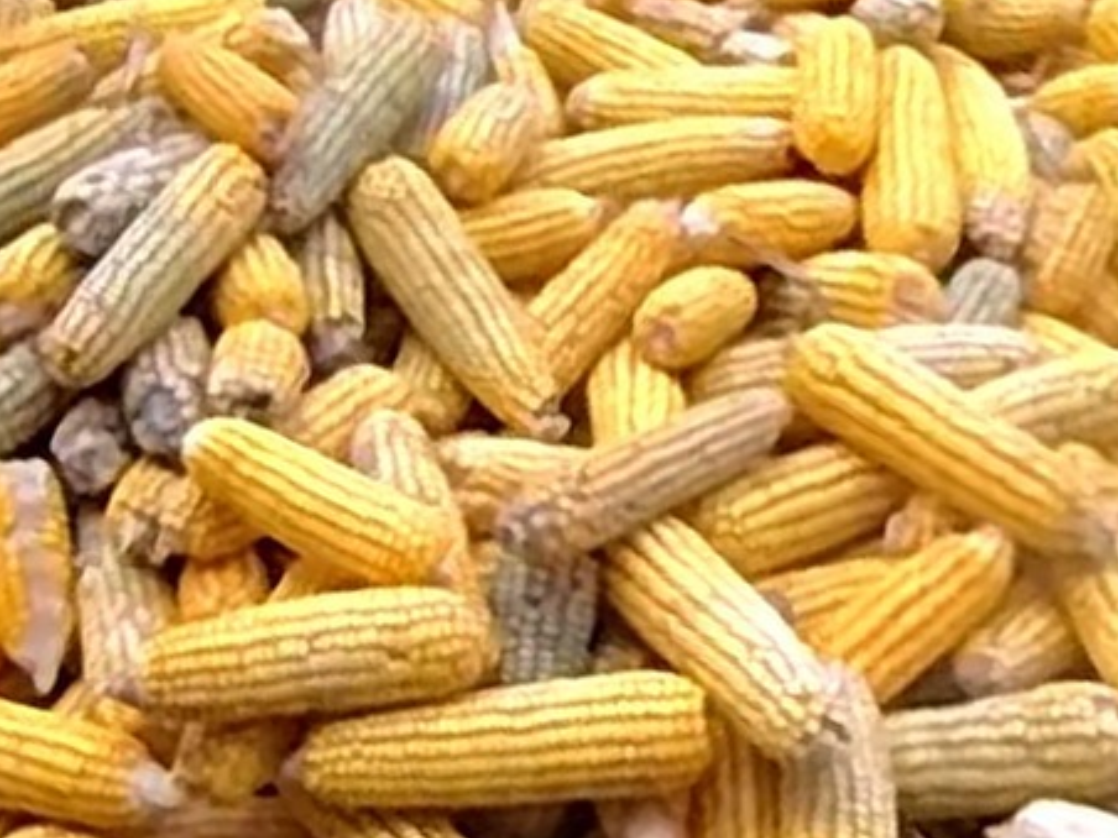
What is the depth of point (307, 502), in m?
0.86
